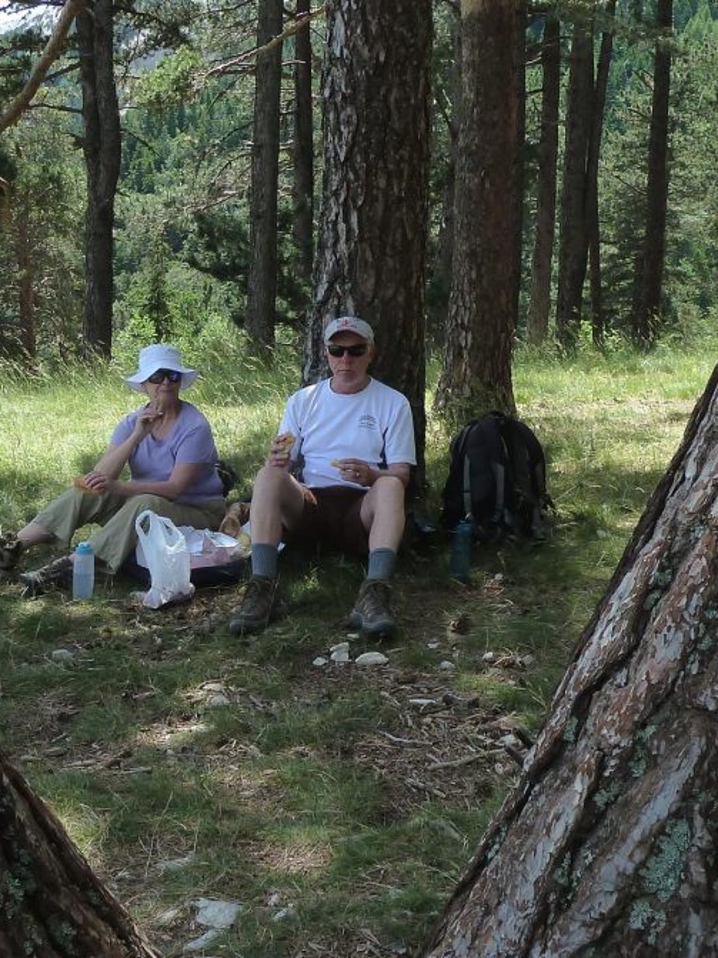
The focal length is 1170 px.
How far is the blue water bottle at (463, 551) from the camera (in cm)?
526.6
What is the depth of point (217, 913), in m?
2.793
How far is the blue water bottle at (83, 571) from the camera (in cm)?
535.9
